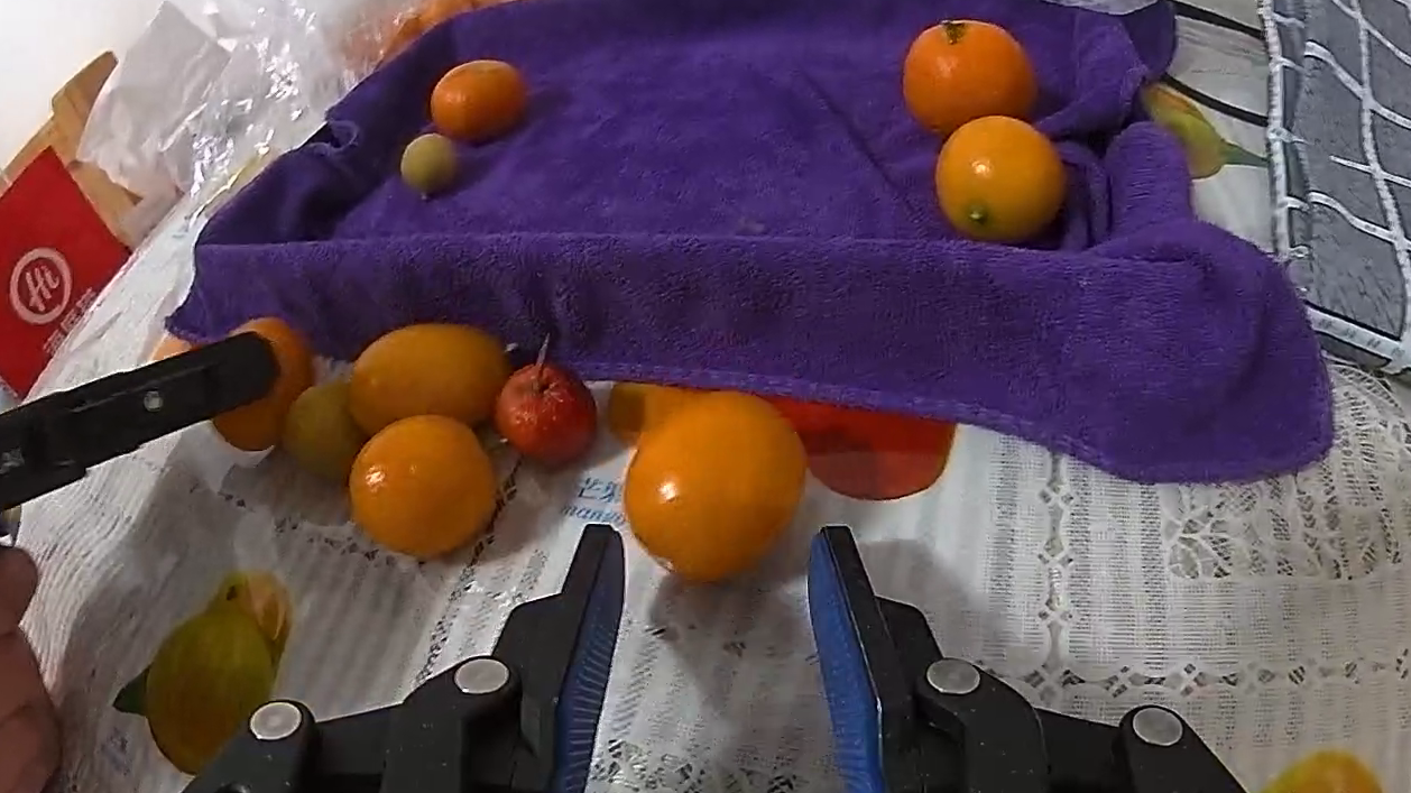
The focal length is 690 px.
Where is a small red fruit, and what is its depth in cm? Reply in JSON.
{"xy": [543, 408], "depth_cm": 15.1}
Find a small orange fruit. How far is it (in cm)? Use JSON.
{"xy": [997, 175], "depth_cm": 15.4}
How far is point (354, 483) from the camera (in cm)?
13.9
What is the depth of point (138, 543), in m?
0.172
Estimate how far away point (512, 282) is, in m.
0.162
